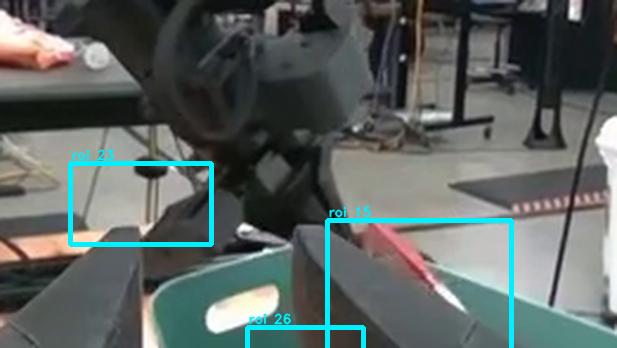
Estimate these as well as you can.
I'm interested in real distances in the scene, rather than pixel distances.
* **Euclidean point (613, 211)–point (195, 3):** 2.5 m
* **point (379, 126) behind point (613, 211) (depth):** 1.9 m
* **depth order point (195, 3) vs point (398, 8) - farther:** Point (398, 8)
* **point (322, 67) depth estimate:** 0.4 m
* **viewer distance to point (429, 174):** 4.0 m
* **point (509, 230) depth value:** 3.3 m
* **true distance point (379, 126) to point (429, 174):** 0.6 m
